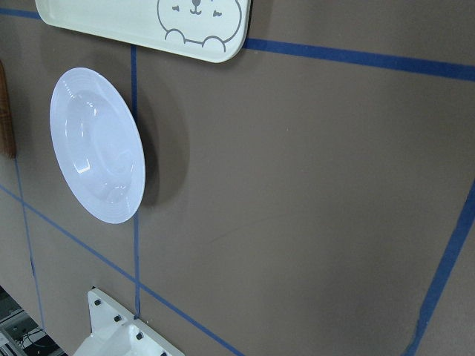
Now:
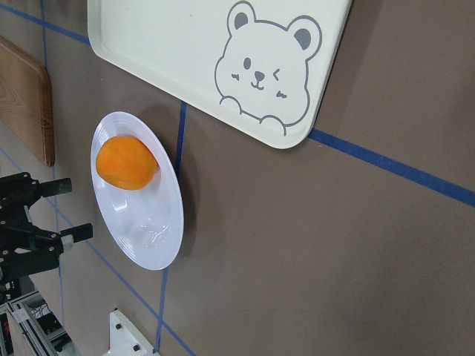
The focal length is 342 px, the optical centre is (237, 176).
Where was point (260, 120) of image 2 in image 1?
[202, 44]
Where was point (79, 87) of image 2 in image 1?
[33, 64]
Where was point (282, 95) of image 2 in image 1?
[218, 13]
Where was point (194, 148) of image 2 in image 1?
[147, 92]
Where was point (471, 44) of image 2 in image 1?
out of view
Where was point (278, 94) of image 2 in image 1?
[214, 14]
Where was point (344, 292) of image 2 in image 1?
[295, 188]
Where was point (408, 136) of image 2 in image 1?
[324, 20]
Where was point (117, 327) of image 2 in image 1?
[96, 303]
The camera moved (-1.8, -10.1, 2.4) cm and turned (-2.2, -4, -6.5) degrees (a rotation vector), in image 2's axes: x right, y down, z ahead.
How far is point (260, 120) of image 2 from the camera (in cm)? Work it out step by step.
Same point in image 1: (202, 44)
Lens distortion: small
With the camera's turn undone = (202, 44) rotated by (2.2, 4, 6.5) degrees = (242, 27)
Shift in y = 27 - 120 = -93 px
Pixels from centre = 27 - 176 = -149 px
Depth = (focal length * move down - pixels from centre * move ahead) / shift = (342 * (-10.1) - (-149) * 2.4) / (-93) = (-3454.2 - (-357.6)) / (-93) = -3096.6 / (-93) = 33.3 cm
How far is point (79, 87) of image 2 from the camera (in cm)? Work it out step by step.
Same point in image 1: (33, 64)
Lens distortion: small
With the camera's turn undone = (33, 64) rotated by (2.2, 4, 6.5) degrees = (76, 33)
Shift in y = 33 - 87 = -54 px
Pixels from centre = 33 - 176 = -143 px
Depth = (focal length * move down - pixels from centre * move ahead) / shift = (342 * (-10.1) - (-143) * 2.4) / (-54) = (-3454.2 - (-343.2)) / (-54) = -3111 / (-54) = 57.6 cm
